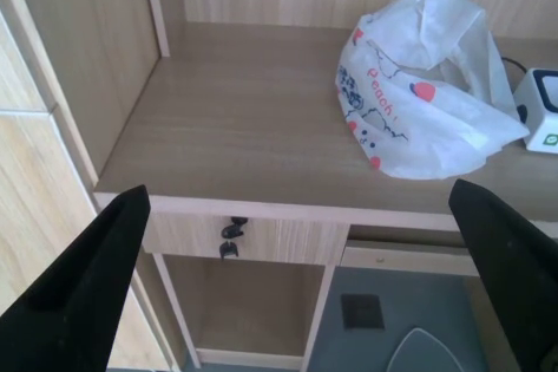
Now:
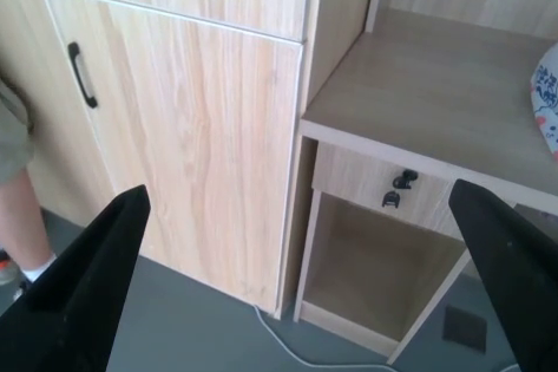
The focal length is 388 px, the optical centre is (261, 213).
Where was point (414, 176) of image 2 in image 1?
[244, 221]
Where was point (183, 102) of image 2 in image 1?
out of view
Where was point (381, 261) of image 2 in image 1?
[266, 276]
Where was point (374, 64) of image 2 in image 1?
[176, 96]
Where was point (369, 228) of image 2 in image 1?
hidden
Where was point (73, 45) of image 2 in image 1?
out of view
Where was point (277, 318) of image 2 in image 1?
[177, 371]
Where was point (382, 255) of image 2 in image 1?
[266, 269]
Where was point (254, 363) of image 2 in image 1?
out of view
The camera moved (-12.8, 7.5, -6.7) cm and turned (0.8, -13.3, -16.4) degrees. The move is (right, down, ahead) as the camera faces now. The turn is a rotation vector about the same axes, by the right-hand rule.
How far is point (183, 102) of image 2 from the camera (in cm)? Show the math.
In image 1: out of view, so can't triangulate
Depth by eye ≈ 60.7 cm
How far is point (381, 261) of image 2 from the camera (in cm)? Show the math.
In image 1: (266, 276)
Lens distortion: small
With the camera's turn undone = (266, 276) rotated by (-0.8, 13.3, 16.4) degrees = (337, 295)
Parallax in x = 337 − 381 = -44 px
Pixels from centre = 337 − 261 = 76 px
Depth = (focal length × move right − pixels from centre × move ahead) ÷ parallax = (388 × (-12.8) − 76 × (-6.7)) ÷ (-44) = (-4966.4 − (-509.2)) ÷ (-44) = -4457.2 ÷ (-44) = 101.3 cm
